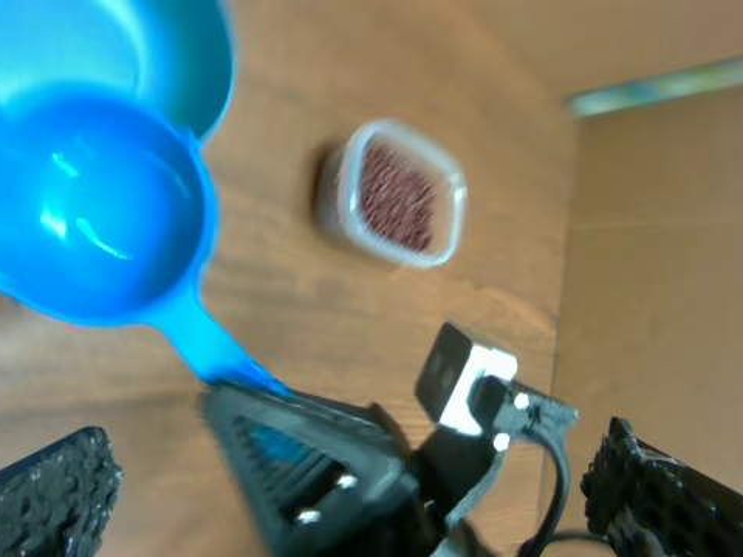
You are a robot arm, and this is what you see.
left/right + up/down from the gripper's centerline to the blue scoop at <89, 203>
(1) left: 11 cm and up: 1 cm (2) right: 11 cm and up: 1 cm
1
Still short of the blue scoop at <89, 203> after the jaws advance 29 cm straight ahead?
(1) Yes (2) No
2
